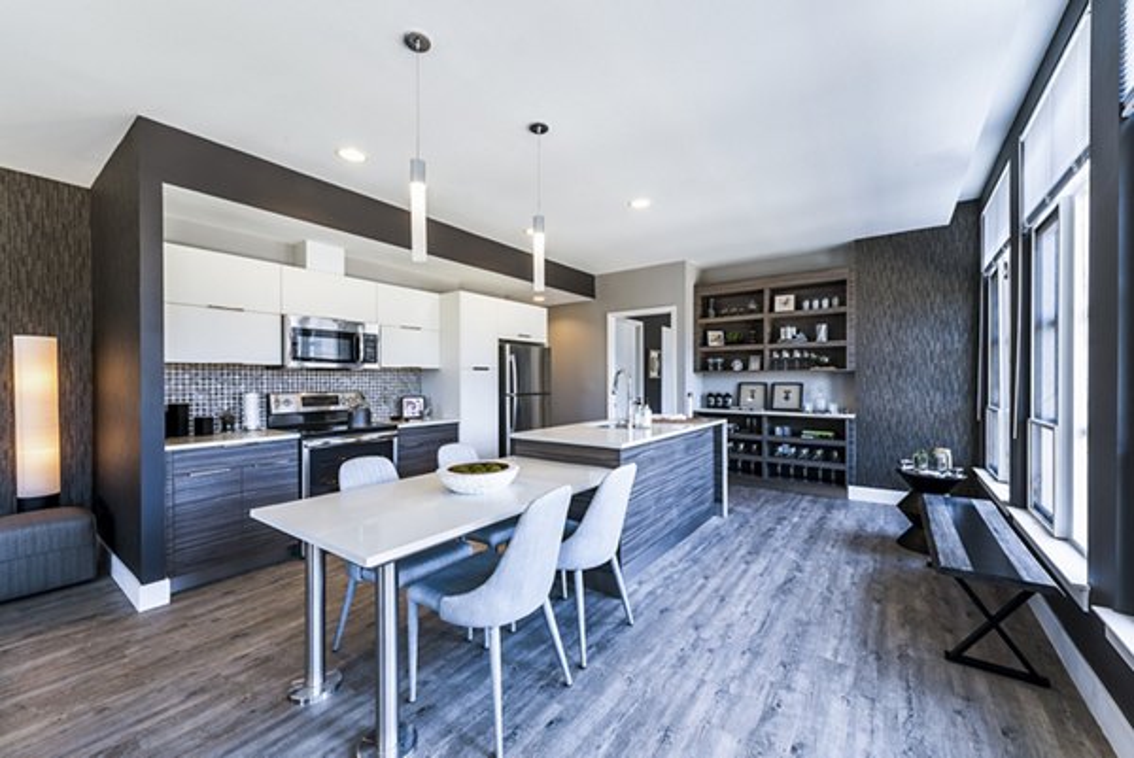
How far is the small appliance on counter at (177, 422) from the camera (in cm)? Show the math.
Edges: (177, 402), (177, 437)
Actual size ≈ 23.7 cm
Size in pixels = 437 - 402 = 35 px
Focal length ≈ 480 px
Depth = focal length * actual size / size in pixels = 480 * 23.7 / 35 = 325.0 cm
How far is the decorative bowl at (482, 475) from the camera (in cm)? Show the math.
Edges: (436, 474), (518, 470)
Actual size ≈ 36.0 cm
Size in pixels = sqrt((518 - 436)^2 + (474 - 470)^2) = 82 px
Depth = focal length * actual size / size in pixels = 480 * 36.0 / 82 = 210.7 cm
